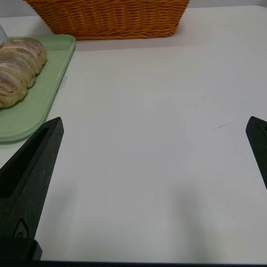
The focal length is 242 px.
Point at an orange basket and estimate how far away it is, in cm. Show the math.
Position in the image: (109, 16)
Endpoints: (43, 20), (180, 20)
Size in pixels = 180 − 43 = 137 px
Actual size ≈ 24.7 cm
Depth = focal length × actual size / size in pixels = 242 × 24.7 / 137 = 43.6 cm
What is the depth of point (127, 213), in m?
0.19
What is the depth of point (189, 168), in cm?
21.8
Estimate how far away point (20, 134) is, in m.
0.25
